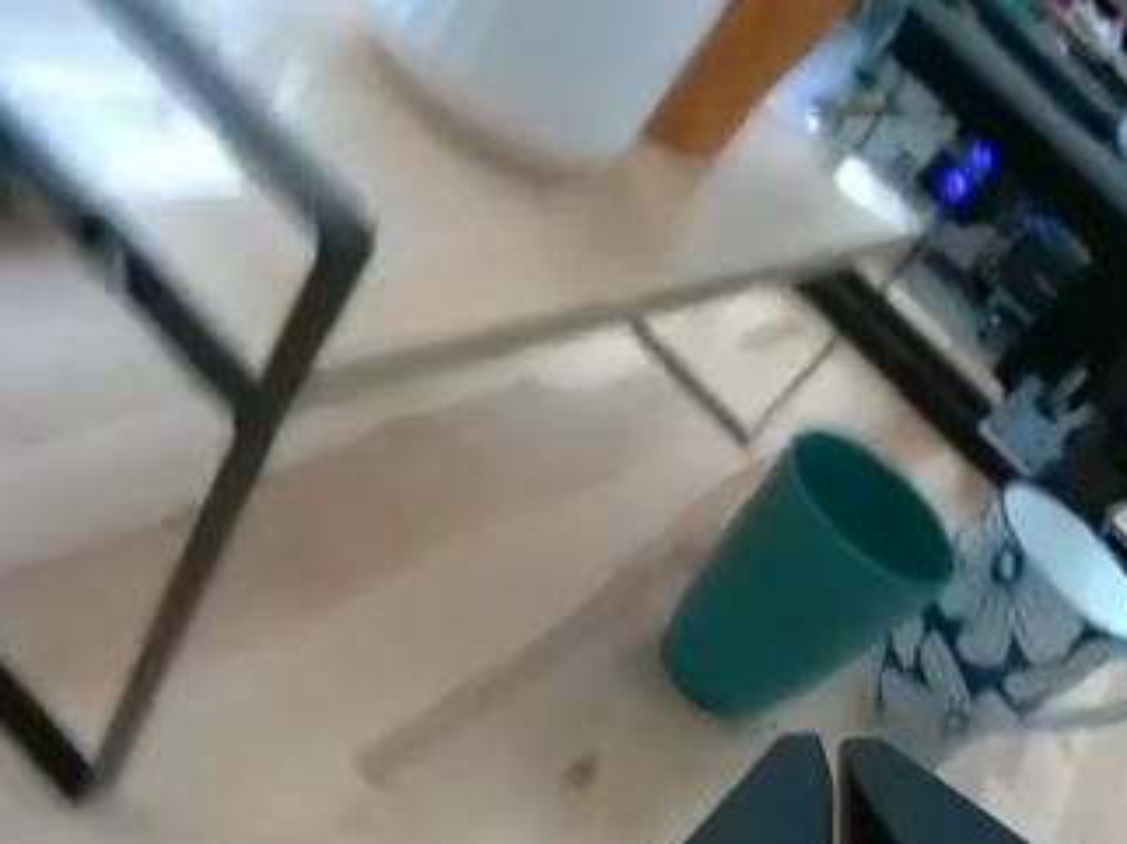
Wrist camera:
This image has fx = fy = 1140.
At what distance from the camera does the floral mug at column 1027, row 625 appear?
46.2 cm
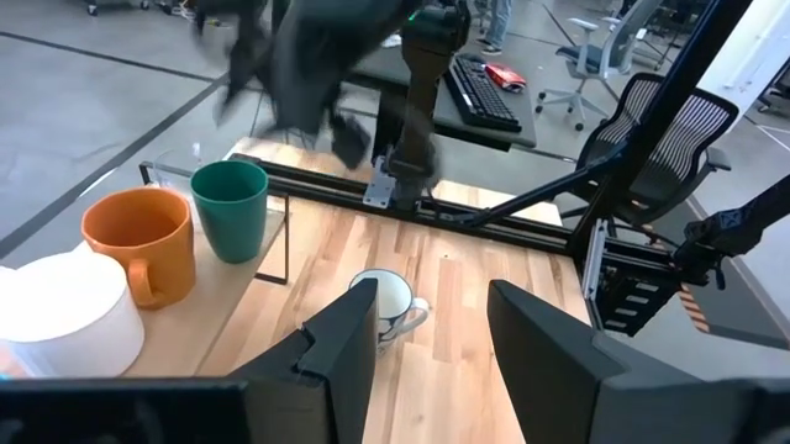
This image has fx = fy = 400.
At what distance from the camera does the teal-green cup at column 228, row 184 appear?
46.7 cm
